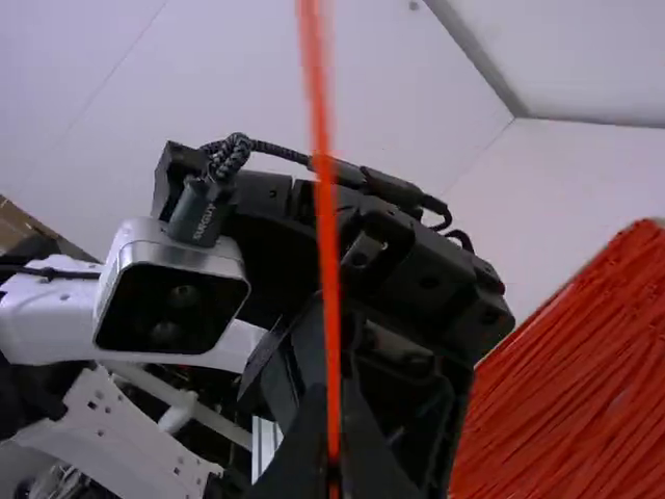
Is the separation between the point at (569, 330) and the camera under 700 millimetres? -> yes
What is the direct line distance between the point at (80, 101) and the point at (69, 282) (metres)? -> 0.565 metres
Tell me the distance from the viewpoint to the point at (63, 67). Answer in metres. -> 0.661 metres
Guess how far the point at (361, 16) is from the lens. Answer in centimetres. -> 71.3 centimetres
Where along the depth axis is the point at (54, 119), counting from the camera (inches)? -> 26.9 inches
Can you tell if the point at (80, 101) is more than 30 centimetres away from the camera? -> yes
